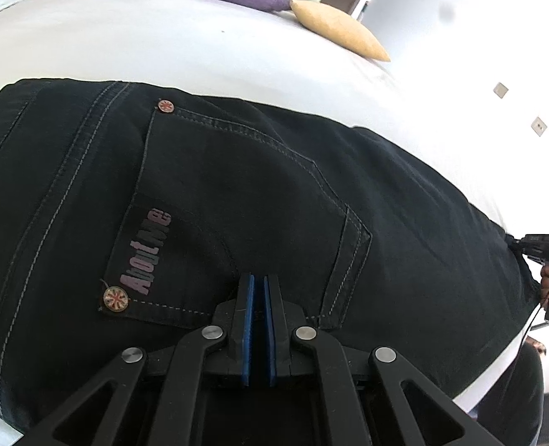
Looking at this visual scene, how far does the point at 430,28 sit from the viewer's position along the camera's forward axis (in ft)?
5.27

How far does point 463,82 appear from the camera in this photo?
4.548 feet

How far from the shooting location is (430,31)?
1623mm

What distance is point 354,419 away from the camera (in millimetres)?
45

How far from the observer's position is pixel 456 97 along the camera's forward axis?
1469mm

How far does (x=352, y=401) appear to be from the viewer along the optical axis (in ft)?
0.17

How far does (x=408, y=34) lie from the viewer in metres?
1.89
